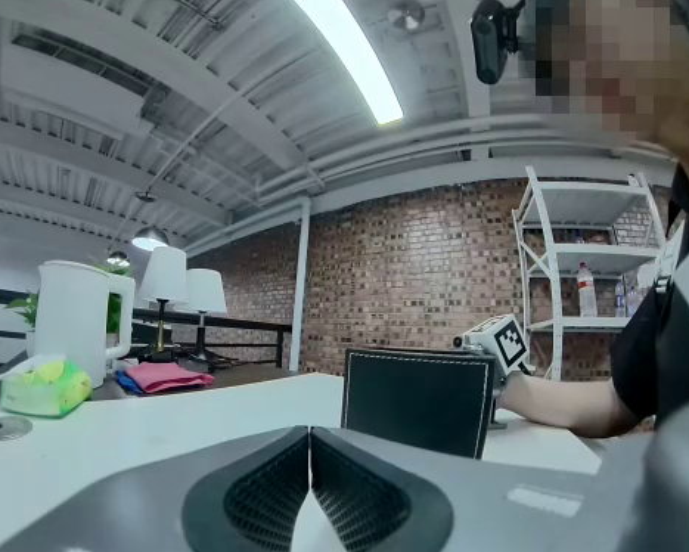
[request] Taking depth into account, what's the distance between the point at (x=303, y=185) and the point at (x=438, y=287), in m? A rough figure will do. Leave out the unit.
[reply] 1.84
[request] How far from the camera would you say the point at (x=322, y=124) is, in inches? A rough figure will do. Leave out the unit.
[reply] 81
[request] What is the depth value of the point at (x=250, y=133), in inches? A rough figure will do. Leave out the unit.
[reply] 75
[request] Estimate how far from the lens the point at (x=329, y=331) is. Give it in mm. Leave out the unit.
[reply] 2112
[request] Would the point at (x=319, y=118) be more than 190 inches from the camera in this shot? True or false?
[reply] false
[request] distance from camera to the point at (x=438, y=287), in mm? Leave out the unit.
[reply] 1794
